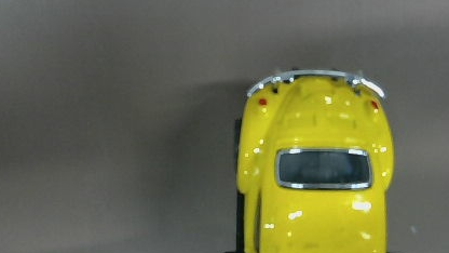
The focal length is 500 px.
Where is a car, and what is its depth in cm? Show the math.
Pixel: (317, 199)
Edge pixels: (243, 215), (386, 215)
Span in pixels = 386 - 243 = 143 px
Actual span ≈ 3.9 cm
Distance = focal length · actual span / span in pixels = 500 · 3.9 / 143 = 13.6 cm
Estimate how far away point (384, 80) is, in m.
0.18
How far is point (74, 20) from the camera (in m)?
0.17
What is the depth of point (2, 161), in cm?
18.0
